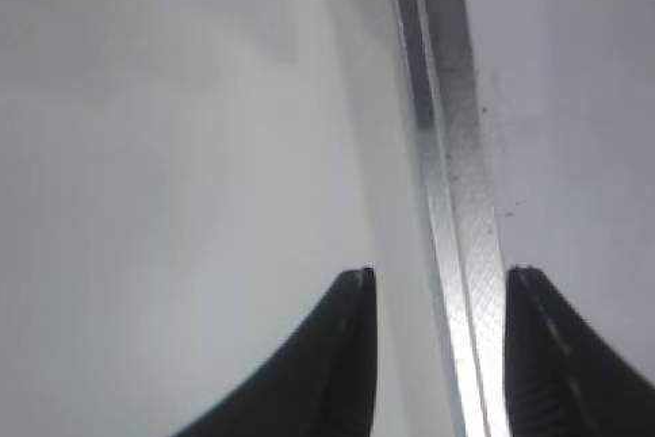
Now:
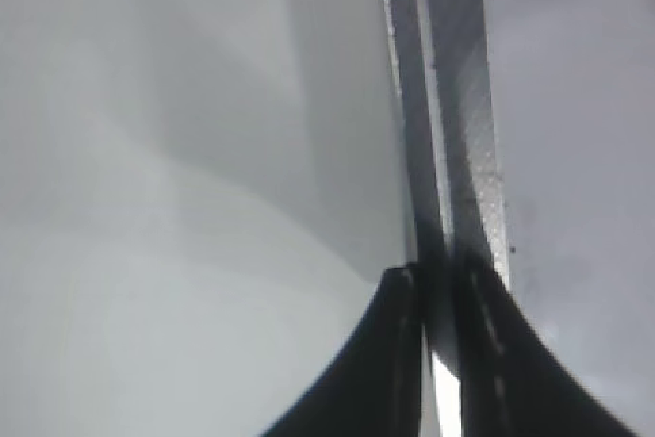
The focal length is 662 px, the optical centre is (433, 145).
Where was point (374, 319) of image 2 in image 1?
on the gripper
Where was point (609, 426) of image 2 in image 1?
on the gripper
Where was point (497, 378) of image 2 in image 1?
on the gripper
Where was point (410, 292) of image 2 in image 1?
on the gripper
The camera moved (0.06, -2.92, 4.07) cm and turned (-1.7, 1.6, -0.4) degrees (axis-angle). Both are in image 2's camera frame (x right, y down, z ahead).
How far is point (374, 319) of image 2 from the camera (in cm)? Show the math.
Same point in image 1: it moves with the camera, so can't triangulate
Estimated depth: about 9.7 cm
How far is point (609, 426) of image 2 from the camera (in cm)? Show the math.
Same point in image 1: it moves with the camera, so can't triangulate
Estimated depth: about 7.3 cm
